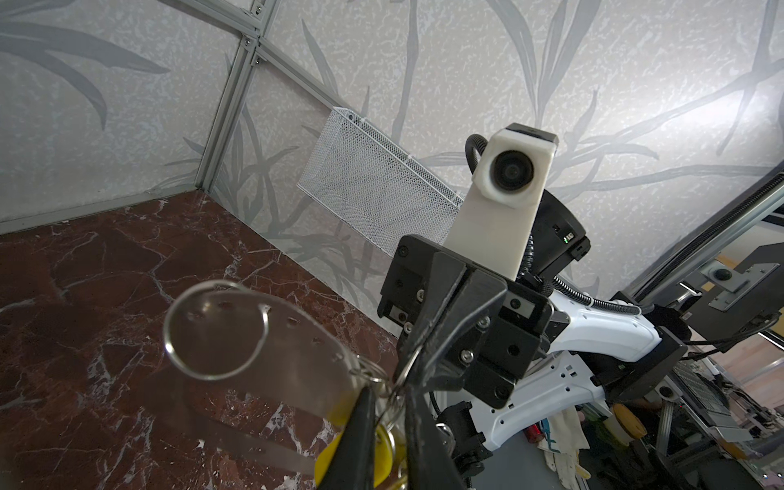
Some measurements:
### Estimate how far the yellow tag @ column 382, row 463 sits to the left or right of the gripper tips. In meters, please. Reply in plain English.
Centering the tool tip on the yellow tag @ column 382, row 463 calls for a sideways translation of 0.002 m left.

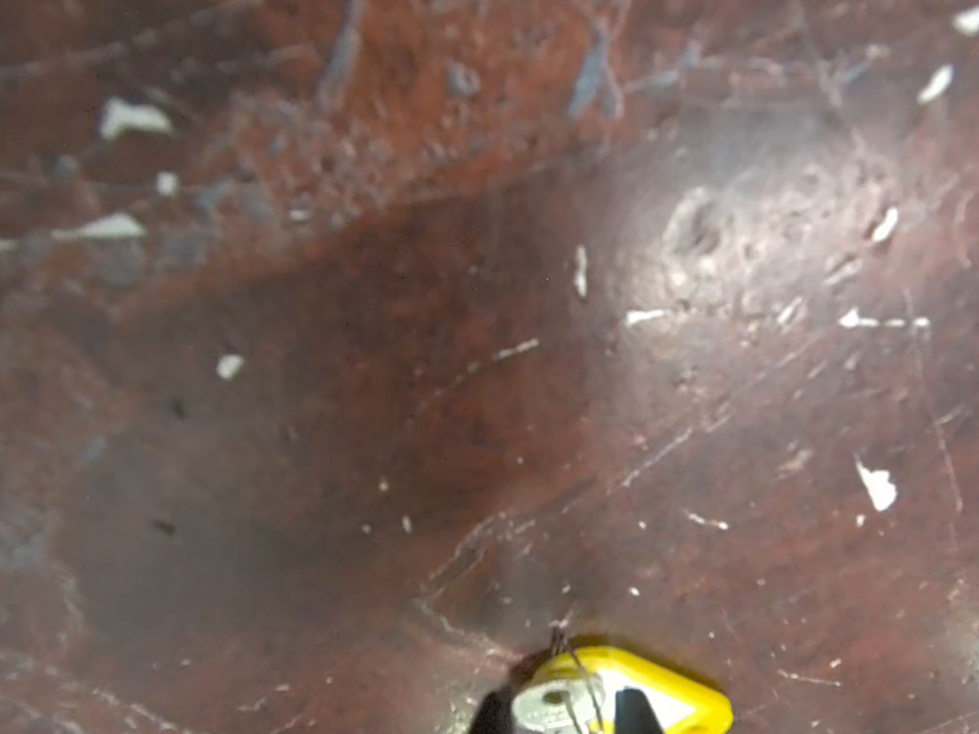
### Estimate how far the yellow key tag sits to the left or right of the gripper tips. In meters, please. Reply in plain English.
Centering the tool tip on the yellow key tag calls for a sideways translation of 0.028 m right.

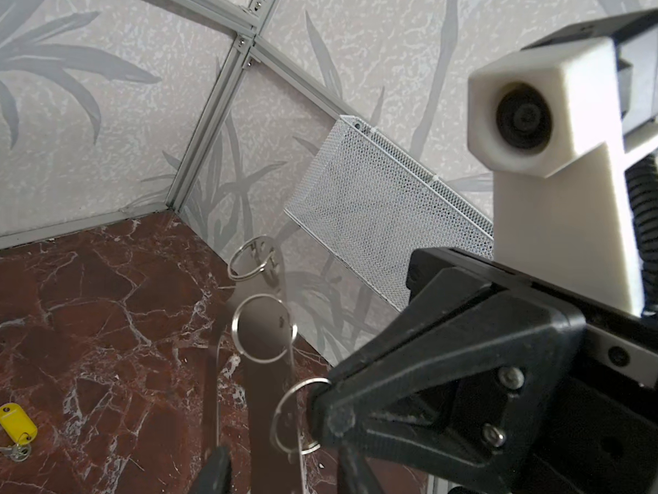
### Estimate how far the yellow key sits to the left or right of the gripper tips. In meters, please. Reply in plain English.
Centering the tool tip on the yellow key calls for a sideways translation of 0.275 m left.

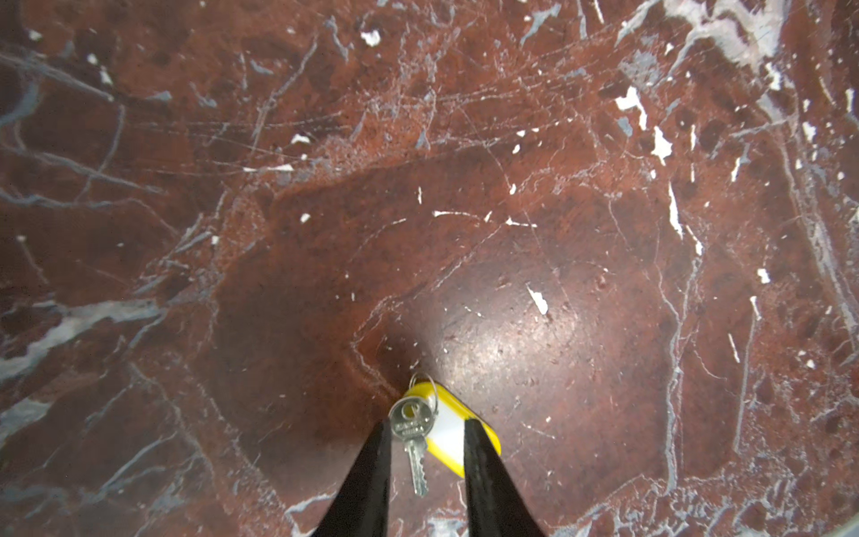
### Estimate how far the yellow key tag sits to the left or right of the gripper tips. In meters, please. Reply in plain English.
Centering the tool tip on the yellow key tag calls for a sideways translation of 0.008 m right.

